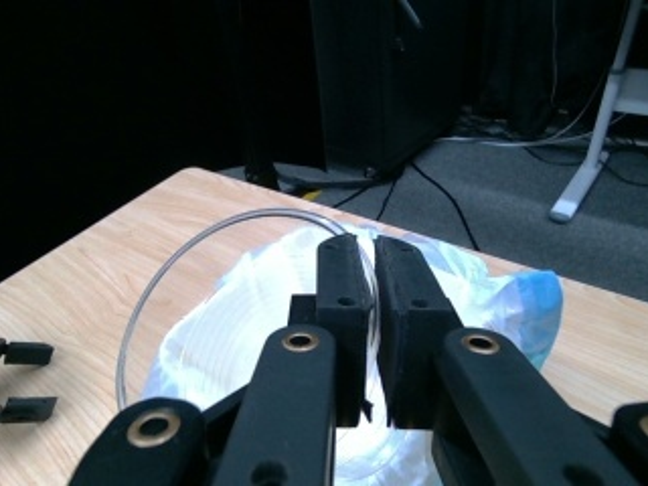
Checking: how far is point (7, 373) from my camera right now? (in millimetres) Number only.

464

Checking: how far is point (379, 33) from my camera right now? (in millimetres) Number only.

1393

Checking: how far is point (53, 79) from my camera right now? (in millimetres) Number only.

1089

